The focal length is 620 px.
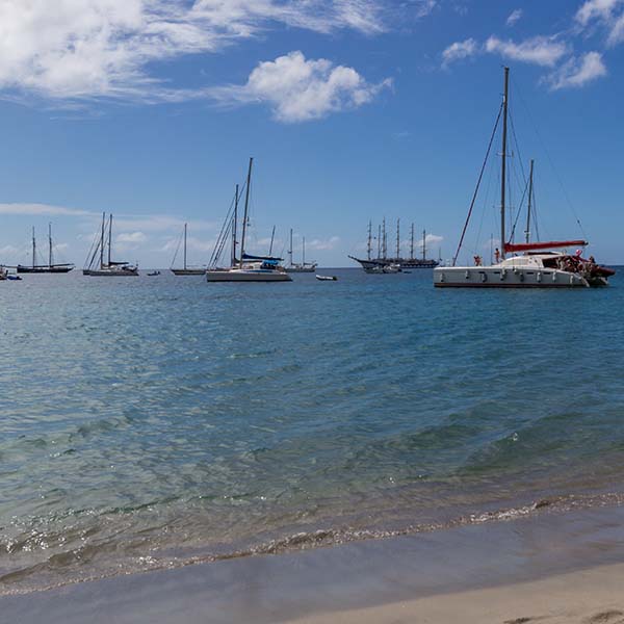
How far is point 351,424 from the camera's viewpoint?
471 inches

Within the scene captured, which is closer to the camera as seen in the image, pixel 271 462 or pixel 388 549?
pixel 388 549

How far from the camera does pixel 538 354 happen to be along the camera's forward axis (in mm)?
21656

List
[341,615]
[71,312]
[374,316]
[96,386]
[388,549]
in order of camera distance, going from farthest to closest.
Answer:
[71,312] → [374,316] → [96,386] → [388,549] → [341,615]

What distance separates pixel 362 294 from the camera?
69.7m

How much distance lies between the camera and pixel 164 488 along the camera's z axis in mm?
8594

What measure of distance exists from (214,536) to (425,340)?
19.9 m

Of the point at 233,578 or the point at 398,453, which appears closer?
the point at 233,578

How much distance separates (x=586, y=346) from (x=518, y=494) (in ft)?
56.9

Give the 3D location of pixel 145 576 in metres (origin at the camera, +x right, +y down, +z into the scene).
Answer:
(-1.59, 2.51, 5.91)

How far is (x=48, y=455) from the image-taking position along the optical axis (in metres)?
10.2

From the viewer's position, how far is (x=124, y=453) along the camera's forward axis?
33.7 ft

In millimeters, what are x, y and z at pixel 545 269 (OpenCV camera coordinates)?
(22769, -4108, 60688)

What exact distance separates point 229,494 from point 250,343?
17612 millimetres

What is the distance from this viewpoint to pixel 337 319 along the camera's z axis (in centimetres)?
3681

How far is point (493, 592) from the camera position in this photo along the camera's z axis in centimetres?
521

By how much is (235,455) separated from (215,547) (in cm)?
358

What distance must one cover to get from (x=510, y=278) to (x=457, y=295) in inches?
336

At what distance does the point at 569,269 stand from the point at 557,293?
818 cm

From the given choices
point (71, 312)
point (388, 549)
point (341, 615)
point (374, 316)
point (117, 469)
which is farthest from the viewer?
point (71, 312)

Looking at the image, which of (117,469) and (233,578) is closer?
(233,578)

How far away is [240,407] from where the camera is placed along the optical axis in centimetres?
1384

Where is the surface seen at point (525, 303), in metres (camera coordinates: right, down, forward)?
(15.92, -0.66, 46.34)
